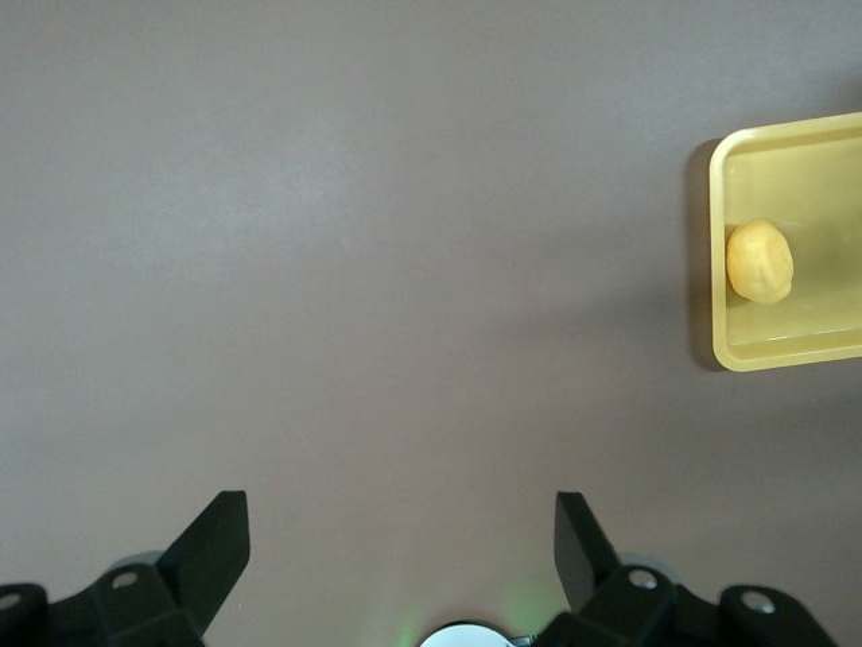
The potato @ 760,262 — real length?
Answer: 3.4 inches.
I need the actual distance from the potato @ 760,262 to the tray @ 788,355, not the on-screen one.
Answer: 5.2 inches.
